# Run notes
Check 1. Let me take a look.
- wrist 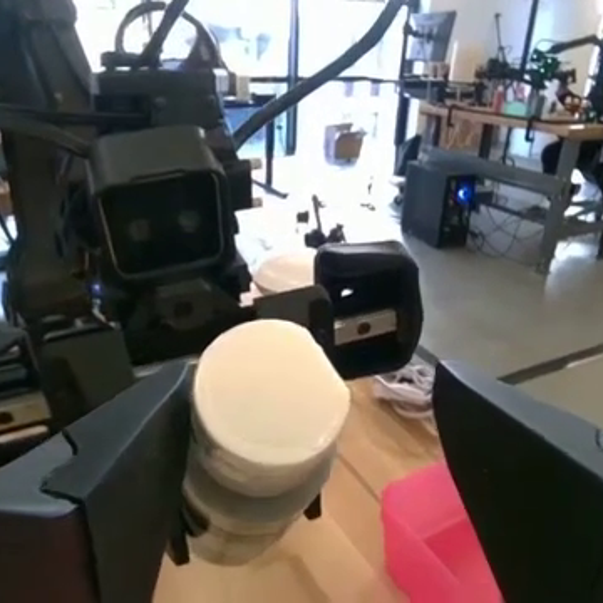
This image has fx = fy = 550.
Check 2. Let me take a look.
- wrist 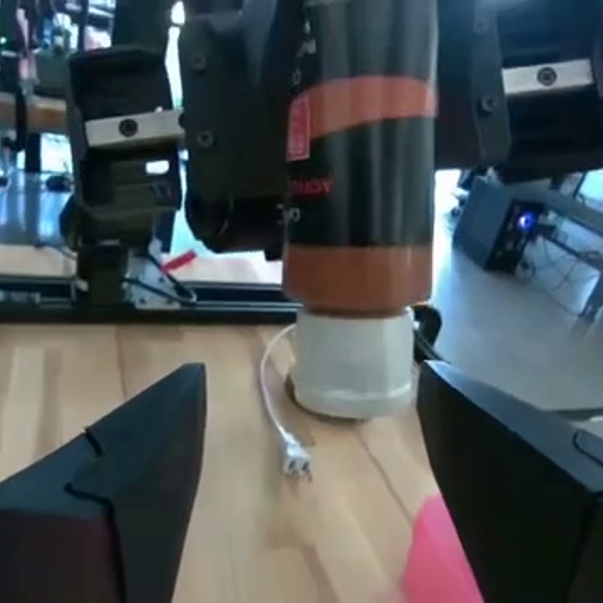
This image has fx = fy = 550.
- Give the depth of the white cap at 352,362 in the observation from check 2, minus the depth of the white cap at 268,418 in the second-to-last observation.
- 2.4 cm
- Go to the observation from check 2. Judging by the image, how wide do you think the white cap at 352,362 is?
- 2.8 cm
